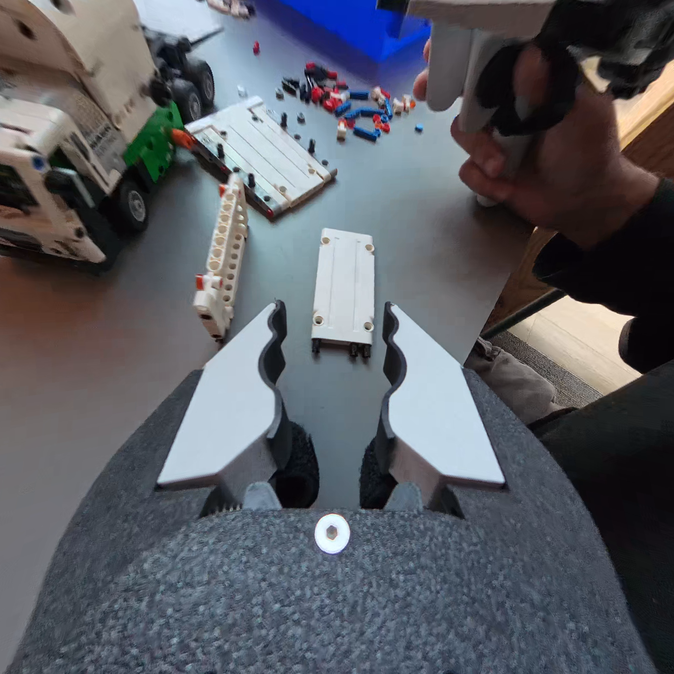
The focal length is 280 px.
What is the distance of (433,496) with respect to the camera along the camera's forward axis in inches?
2.57

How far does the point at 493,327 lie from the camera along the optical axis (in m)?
0.837

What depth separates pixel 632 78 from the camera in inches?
7.42

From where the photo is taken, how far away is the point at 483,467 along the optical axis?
64 millimetres

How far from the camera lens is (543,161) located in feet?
0.686

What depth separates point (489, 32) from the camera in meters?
0.140

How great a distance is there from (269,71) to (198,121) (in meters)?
0.130

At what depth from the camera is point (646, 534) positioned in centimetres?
13.3

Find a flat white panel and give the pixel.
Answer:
[344,288]

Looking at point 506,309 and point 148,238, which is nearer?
point 148,238

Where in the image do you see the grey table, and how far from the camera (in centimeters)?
[419,237], 23.1 centimeters

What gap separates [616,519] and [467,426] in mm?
151

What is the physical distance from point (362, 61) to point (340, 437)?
40.2 centimetres

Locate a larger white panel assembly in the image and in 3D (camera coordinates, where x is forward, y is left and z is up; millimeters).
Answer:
(266, 153), at (222, 56, 144)

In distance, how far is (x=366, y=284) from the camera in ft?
0.643

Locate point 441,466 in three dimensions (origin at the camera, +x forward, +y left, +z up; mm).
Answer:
(64, -24, -30)

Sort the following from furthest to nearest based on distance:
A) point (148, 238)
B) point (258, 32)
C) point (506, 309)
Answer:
point (506, 309) > point (258, 32) > point (148, 238)

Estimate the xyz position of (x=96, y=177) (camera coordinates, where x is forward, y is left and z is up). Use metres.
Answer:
(0.145, 0.123, 0.082)

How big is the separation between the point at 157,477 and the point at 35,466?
0.129m

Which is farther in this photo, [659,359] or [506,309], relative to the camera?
[506,309]
